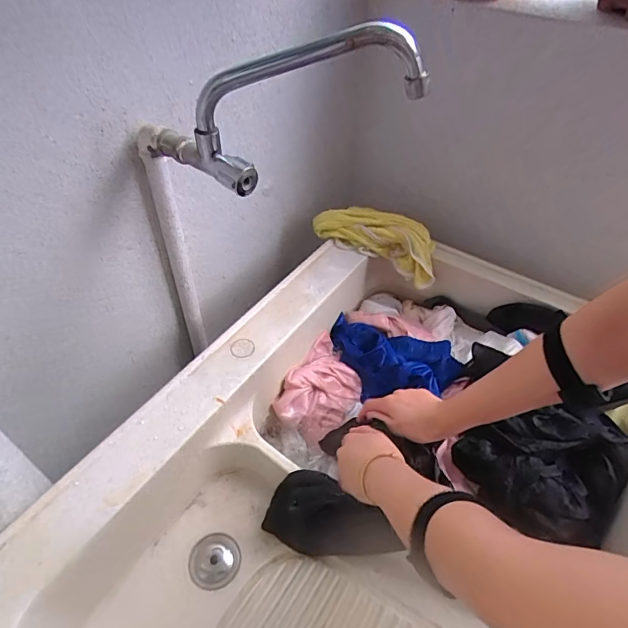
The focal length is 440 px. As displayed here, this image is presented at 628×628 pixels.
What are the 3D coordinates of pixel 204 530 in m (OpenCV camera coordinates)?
(-0.145, 0.286, 0.588)

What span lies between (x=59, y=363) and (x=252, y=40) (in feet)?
1.653

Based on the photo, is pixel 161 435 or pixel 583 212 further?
pixel 583 212

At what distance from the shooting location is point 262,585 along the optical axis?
1.775 feet

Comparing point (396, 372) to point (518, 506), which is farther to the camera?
point (396, 372)

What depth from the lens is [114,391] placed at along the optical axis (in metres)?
0.685

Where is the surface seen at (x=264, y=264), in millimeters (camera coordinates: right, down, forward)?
(-96, -96, 863)

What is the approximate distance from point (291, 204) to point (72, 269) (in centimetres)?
41.1

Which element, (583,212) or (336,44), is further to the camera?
(583,212)

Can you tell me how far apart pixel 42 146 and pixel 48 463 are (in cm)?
45.5

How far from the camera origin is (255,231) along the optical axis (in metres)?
0.792

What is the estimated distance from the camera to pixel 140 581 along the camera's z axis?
0.541 meters

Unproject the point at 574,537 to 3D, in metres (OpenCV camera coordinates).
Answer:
(0.308, 0.264, 0.524)

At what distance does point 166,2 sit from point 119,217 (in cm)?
24.6

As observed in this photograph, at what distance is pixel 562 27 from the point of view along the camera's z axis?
0.609m

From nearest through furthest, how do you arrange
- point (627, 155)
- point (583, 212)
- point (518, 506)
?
point (518, 506) < point (627, 155) < point (583, 212)

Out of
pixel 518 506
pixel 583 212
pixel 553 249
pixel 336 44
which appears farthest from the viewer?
pixel 553 249

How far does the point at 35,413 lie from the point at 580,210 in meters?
0.836

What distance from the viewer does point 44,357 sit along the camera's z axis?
21.99 inches

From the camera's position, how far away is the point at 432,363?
0.707 meters

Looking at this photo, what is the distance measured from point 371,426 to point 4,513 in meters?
0.415

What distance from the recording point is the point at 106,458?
523 millimetres

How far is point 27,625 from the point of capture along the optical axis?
1.359 feet
